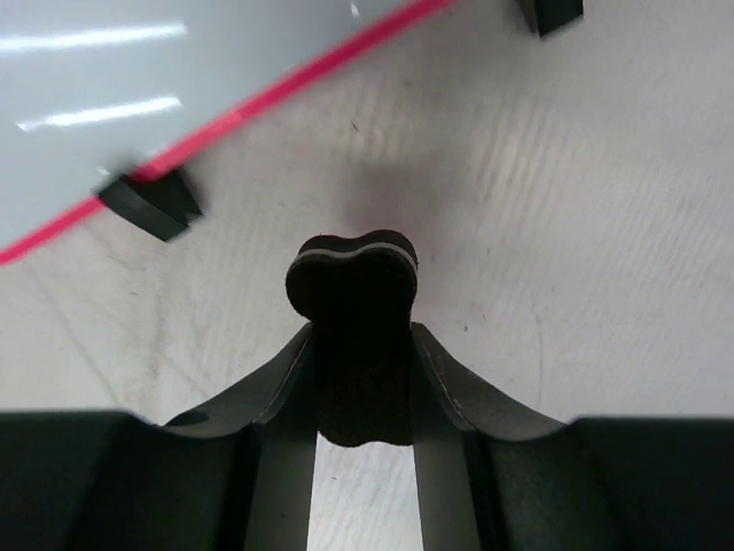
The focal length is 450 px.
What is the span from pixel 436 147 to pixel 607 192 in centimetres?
6.5

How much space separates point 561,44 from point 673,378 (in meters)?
0.141

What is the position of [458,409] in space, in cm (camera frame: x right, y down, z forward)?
(1.6, 2.3, 8.0)

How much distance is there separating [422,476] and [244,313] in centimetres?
11.6

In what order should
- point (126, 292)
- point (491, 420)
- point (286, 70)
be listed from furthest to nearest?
1. point (126, 292)
2. point (286, 70)
3. point (491, 420)

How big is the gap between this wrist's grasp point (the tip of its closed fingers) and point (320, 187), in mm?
64

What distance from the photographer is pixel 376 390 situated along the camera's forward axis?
14.2 cm

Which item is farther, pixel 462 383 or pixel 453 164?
pixel 453 164

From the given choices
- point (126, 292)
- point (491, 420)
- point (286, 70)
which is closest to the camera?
point (491, 420)

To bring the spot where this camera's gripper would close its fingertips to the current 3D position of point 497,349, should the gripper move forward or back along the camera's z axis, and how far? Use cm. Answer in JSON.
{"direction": "forward", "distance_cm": 4.4}

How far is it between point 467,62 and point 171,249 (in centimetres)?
14.2

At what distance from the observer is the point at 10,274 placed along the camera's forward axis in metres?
0.212

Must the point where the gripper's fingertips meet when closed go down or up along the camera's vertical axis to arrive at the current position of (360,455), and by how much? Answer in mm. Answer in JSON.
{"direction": "down", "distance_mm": 68}

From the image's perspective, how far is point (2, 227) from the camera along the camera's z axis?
0.553ft

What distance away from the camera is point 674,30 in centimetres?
14.5

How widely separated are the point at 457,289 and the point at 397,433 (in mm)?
67

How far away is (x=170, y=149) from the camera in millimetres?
157

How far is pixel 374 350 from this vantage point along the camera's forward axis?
138 millimetres

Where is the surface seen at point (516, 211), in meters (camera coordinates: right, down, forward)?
(0.057, -0.027, 0.171)

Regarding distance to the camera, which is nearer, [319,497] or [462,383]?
[462,383]

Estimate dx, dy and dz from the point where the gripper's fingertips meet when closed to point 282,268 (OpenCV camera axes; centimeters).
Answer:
(-3.5, -2.3, 4.2)

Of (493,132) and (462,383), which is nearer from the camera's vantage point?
(462,383)

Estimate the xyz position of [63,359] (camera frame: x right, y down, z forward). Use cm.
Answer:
(-15.5, 4.0, 22.5)

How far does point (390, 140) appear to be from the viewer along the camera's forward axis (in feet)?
0.549

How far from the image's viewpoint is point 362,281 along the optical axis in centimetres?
13.0

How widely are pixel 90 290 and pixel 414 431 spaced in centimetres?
16.8

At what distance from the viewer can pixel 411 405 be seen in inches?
5.57
